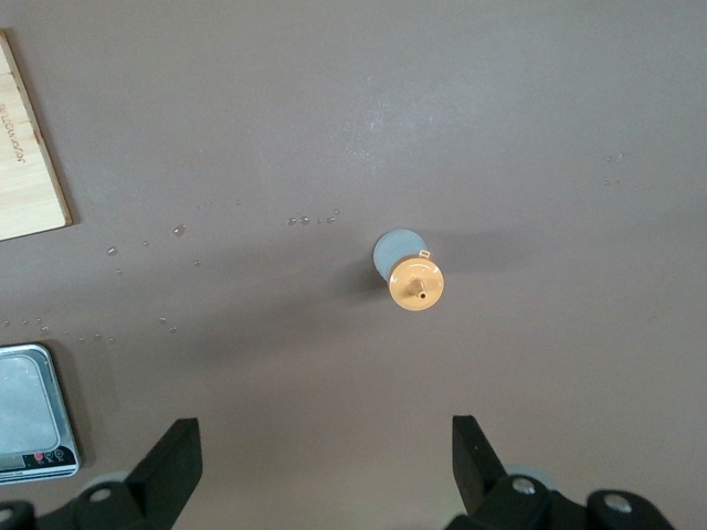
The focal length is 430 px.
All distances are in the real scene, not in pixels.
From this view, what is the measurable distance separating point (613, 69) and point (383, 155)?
0.982 feet

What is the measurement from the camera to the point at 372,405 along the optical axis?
24.20 inches

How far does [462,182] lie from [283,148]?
0.762 feet

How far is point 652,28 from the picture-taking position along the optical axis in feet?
1.671

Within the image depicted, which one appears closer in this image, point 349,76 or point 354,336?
point 349,76

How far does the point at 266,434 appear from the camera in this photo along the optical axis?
625 millimetres

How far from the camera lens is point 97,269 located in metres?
0.574

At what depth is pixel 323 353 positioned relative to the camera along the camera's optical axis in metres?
0.598

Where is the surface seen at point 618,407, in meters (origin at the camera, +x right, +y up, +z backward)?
(0.380, -0.205, -0.615)

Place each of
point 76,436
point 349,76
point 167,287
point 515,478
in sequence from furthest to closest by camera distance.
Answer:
point 76,436
point 167,287
point 349,76
point 515,478

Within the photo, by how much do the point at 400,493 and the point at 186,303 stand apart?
1.392 ft

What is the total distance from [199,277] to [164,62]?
273mm

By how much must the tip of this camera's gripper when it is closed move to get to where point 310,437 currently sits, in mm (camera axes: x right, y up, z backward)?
(-56, -192, -462)

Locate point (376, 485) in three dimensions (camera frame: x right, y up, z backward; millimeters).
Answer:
(30, -330, -642)

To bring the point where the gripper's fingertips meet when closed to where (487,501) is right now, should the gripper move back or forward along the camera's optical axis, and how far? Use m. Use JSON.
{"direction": "back", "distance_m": 0.060}

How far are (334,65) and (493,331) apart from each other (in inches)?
15.97

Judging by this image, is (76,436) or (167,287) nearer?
(167,287)

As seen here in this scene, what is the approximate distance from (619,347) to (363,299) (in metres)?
0.365

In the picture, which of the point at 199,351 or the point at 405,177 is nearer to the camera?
the point at 405,177

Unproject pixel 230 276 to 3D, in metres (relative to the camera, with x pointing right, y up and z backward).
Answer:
(-0.169, -0.013, -0.575)

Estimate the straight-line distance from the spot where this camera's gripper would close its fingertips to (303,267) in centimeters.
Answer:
41.7

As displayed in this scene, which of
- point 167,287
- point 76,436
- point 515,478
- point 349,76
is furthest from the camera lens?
point 76,436

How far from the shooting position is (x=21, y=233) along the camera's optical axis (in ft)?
1.791

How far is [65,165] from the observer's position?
1.785 feet

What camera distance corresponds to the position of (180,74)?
523 millimetres

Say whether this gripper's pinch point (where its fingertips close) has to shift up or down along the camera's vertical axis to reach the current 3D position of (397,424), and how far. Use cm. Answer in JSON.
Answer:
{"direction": "down", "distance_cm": 17.0}

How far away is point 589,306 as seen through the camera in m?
0.583
